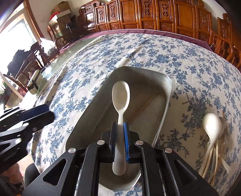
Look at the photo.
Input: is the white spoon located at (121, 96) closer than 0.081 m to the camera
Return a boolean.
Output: false
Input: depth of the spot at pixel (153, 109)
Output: 0.182 m
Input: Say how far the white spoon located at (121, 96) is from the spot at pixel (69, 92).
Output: 0.205 m
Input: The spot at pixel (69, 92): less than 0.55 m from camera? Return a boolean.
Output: true
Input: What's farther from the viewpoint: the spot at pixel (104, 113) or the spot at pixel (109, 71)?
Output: the spot at pixel (109, 71)
